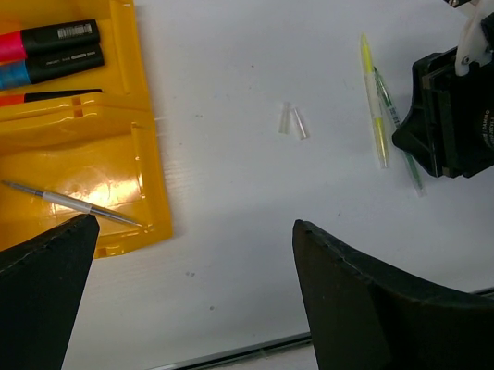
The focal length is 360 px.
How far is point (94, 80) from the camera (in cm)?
36.4
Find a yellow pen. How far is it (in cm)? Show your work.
Position in the image: (366, 54)
Opposite edges: (362, 34), (385, 167)
Span in the image = sqrt((385 - 362)^2 + (167 - 34)^2) = 135 px
Actual span ≈ 14.5 cm
Distance from the camera = focal length * actual span / span in the image = 360 * 14.5 / 135 = 38.7 cm
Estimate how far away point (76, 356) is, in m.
0.353
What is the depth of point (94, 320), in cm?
35.6
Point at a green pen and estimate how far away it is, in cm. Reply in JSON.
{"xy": [413, 172], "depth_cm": 38.2}
